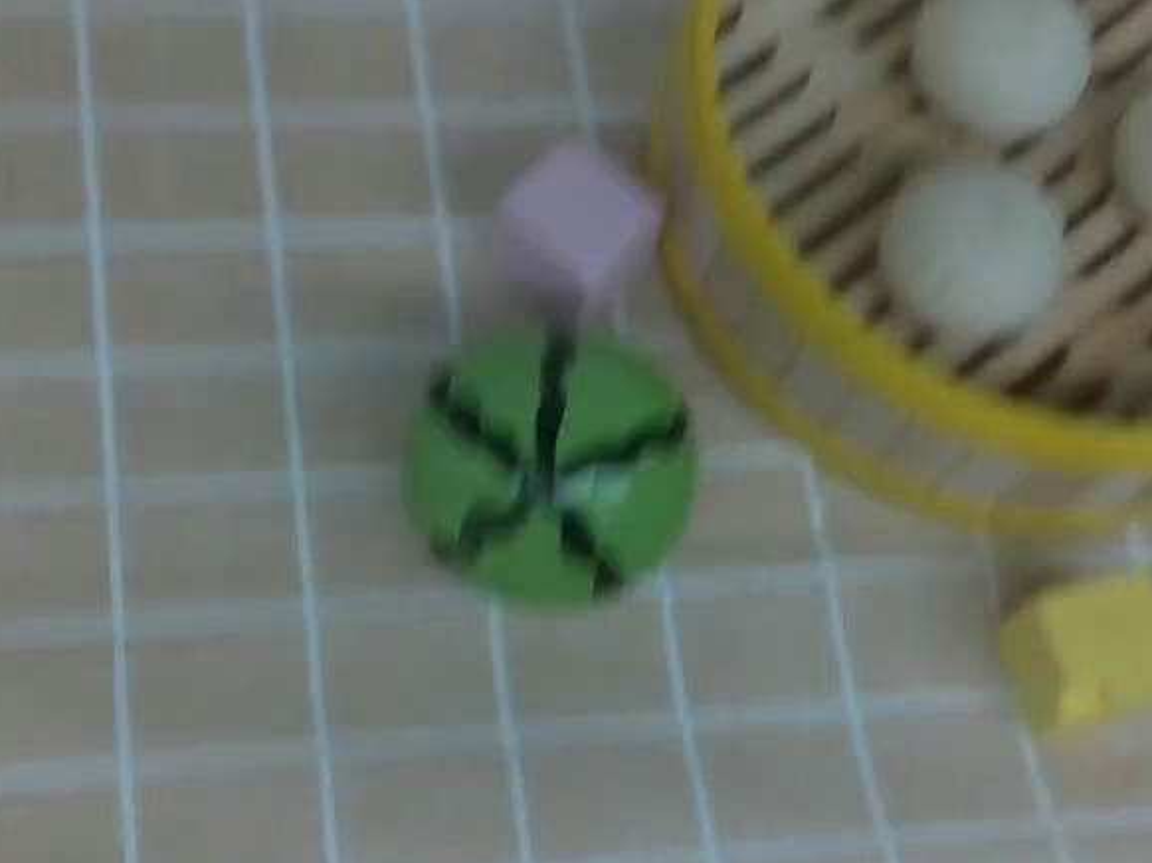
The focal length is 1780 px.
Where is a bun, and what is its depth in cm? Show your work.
Position in the image: (998, 48)
Edges: (926, 89), (1082, 12)
Apparent size = sqrt((1082 - 926)**2 + (89 - 12)**2) = 174 px
Physical size ~ 5.1 cm
Depth = focal length * physical size / apparent size = 1780 * 5.1 / 174 = 52.2 cm
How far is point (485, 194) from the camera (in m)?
0.54
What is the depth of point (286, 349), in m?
0.51
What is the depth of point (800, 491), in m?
0.52
